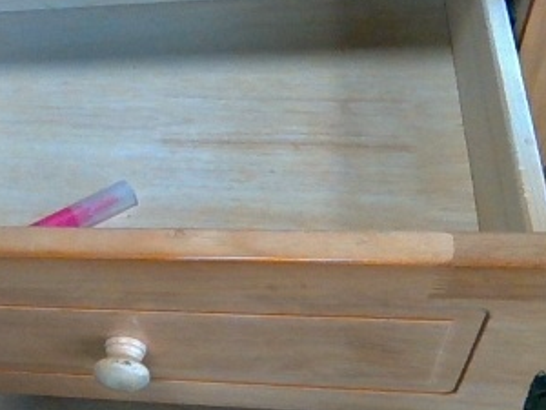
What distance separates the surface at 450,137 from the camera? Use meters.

0.427

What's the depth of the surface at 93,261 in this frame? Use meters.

0.264

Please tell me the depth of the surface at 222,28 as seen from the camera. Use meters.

0.491

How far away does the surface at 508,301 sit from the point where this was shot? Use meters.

0.273

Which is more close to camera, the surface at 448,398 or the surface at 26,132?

surface at 448,398

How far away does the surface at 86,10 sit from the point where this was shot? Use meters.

0.511

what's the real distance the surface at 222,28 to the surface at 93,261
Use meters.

0.268

